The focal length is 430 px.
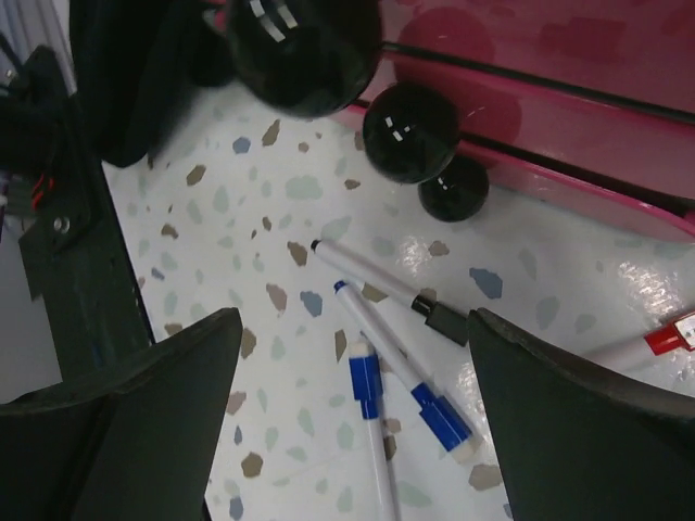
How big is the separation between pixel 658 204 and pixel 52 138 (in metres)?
0.436

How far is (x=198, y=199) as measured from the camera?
1.004ft

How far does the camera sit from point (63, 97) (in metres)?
0.380

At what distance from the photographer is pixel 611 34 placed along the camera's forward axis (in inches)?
3.00

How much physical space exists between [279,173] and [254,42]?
0.649ft

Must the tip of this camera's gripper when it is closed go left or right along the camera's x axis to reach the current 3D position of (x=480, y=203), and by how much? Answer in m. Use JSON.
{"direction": "right", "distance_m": 0.053}

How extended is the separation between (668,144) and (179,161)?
304 mm

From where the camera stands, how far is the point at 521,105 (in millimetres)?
111

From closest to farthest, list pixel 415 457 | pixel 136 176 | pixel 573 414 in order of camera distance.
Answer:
pixel 573 414, pixel 415 457, pixel 136 176

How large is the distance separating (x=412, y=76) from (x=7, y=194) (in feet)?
1.554

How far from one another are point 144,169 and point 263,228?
0.132 meters

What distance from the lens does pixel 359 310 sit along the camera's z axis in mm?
235

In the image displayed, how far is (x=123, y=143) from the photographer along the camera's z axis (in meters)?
0.303

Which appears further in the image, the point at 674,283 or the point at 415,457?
the point at 415,457

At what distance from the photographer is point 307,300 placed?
0.258 m

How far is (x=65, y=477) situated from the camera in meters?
0.062

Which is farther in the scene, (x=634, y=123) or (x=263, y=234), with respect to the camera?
(x=263, y=234)

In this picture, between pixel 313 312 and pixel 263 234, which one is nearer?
pixel 313 312

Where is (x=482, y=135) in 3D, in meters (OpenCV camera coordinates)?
(0.043, -0.045, 0.145)

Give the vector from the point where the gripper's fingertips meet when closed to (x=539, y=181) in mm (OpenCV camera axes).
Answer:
(71, -50, 13)

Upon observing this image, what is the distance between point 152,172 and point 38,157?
11.9 cm

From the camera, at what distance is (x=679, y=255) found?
0.175 metres

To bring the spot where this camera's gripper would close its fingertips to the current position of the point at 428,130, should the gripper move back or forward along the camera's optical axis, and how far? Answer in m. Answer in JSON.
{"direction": "back", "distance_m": 0.029}

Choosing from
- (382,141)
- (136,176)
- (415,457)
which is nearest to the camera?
(382,141)

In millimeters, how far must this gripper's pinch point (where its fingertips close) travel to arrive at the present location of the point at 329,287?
103

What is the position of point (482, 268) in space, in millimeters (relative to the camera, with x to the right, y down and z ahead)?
(63, 1, 212)

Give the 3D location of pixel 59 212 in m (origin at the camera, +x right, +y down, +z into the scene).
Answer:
(-0.259, -0.048, 0.368)
